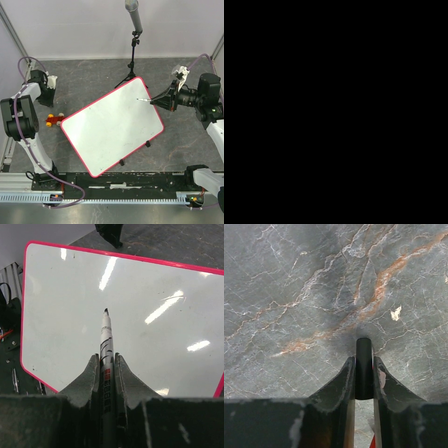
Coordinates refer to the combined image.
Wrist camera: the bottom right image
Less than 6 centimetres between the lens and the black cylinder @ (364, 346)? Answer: no
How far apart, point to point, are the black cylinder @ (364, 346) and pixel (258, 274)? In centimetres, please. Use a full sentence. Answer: The distance from the black cylinder @ (364, 346) to pixel (258, 274) is 8.4 centimetres.
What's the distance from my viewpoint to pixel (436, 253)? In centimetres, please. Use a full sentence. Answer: The camera depth at pixel (436, 253) is 11.1 centimetres.
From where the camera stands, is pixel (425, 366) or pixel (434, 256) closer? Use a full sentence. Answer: For pixel (425, 366) versus pixel (434, 256), closer to the camera is pixel (434, 256).
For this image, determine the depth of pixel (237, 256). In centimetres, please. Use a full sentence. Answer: Measured from the camera, pixel (237, 256) is 13.6 centimetres away.
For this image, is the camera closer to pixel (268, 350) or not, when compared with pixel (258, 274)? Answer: no
